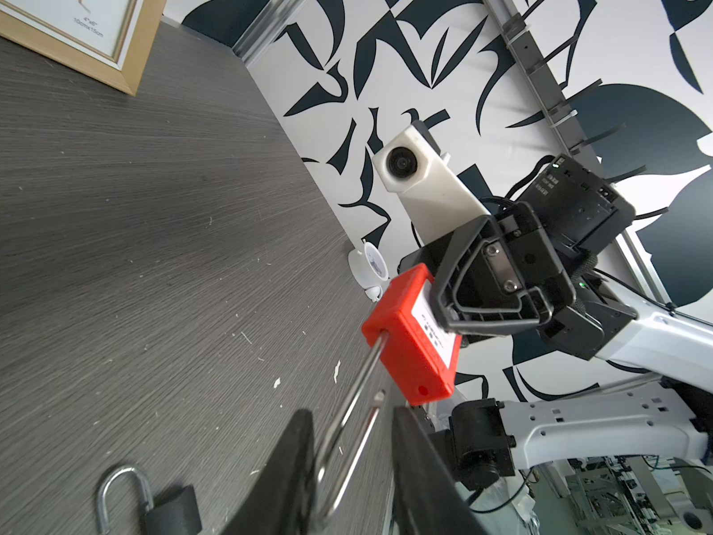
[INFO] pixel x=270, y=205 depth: 46.7 cm
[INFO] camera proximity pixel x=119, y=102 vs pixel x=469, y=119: pixel x=119, y=102
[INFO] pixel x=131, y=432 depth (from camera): 20.7 cm
